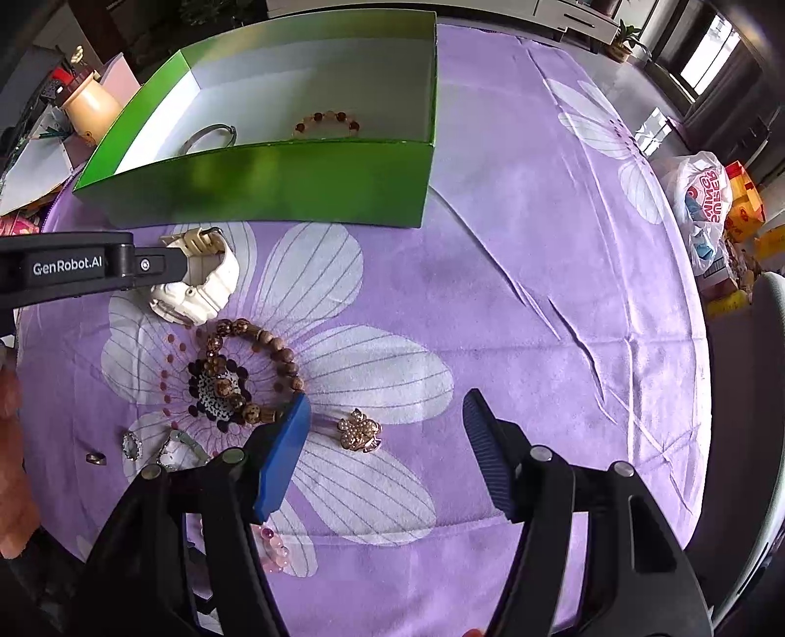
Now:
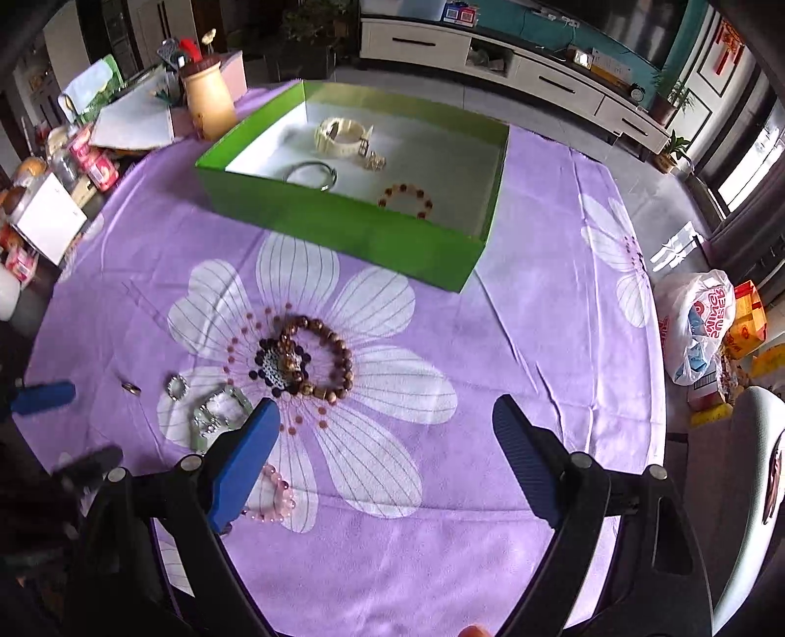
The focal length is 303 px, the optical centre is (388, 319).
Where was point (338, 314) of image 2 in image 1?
[265, 304]
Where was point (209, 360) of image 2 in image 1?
[148, 406]
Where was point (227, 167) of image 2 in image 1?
[117, 170]
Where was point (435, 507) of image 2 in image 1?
[455, 522]
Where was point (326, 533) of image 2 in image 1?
[334, 573]
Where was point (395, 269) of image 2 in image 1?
[328, 219]
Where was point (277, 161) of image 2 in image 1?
[173, 142]
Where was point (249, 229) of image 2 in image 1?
[152, 232]
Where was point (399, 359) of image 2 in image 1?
[358, 342]
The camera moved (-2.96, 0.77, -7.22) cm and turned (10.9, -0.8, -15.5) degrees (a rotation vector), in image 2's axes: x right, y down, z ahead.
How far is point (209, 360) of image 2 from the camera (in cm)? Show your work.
Same point in image 1: (148, 406)
Lens distortion: too large to triangulate
Depth ≈ 22.0 cm
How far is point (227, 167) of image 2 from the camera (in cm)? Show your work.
Same point in image 1: (117, 170)
Lens distortion: too large to triangulate
Depth ≈ 26.3 cm
